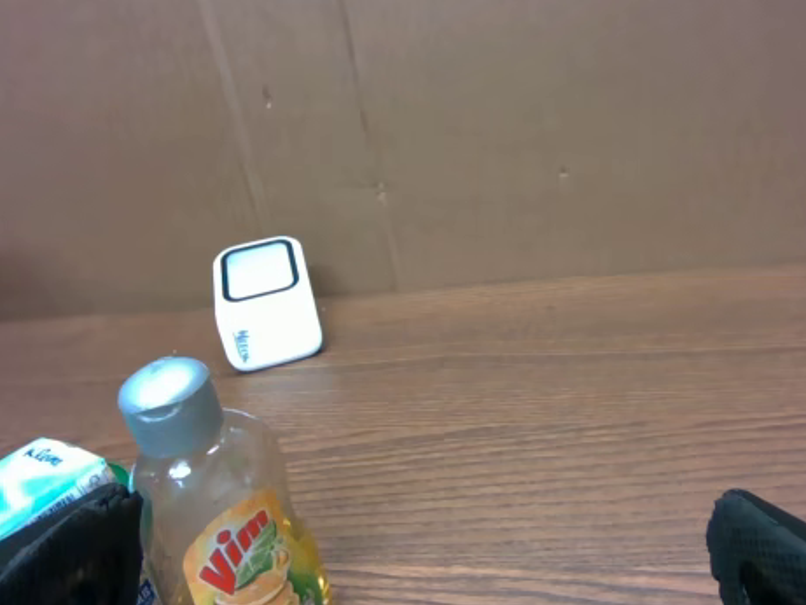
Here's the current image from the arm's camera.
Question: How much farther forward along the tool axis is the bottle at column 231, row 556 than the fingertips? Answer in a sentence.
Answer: Projected onto the approach axis, the distance from the fingertips to the bottle at column 231, row 556 comes to 8.3 cm.

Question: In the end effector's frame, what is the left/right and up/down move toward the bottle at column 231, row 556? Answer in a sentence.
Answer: The in-plane displacement from the gripper axis to the bottle at column 231, row 556 amounts to 7.9 cm to the left and 10.3 cm down.

